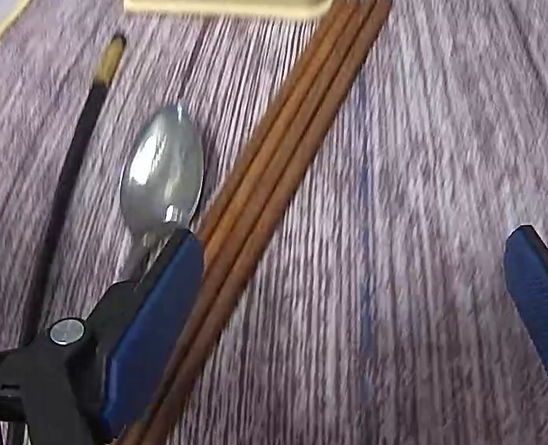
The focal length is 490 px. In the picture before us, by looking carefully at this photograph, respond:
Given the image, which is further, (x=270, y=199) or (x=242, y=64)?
(x=242, y=64)

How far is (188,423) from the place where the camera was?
142mm

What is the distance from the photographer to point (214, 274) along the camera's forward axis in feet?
0.535

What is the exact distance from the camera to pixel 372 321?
5.90 inches

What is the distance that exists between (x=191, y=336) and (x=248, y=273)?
2.9 centimetres

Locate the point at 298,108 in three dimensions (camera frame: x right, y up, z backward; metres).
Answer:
(0.010, 0.047, -0.198)

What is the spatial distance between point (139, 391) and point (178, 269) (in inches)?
1.26

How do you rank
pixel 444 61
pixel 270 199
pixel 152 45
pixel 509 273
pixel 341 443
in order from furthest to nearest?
pixel 152 45 → pixel 444 61 → pixel 270 199 → pixel 341 443 → pixel 509 273

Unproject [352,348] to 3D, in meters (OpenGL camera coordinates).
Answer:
(0.023, -0.040, -0.146)

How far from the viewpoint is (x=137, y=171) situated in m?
0.173

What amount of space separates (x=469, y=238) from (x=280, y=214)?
0.220ft

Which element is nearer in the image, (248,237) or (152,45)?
(248,237)

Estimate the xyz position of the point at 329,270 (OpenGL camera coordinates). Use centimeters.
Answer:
(1.8, -1.6, -16.2)

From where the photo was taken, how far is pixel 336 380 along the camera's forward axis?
14.2 centimetres

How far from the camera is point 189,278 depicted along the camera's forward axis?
113mm

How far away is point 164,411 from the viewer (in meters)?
0.144

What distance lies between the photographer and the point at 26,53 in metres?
0.263

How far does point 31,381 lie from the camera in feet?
0.235

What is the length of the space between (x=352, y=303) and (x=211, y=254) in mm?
51

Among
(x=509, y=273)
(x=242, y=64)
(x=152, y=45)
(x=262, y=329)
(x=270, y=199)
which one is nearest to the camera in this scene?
(x=509, y=273)

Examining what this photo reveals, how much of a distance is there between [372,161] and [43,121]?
16.6 cm

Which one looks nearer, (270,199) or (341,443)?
(341,443)

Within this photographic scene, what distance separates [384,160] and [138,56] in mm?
146
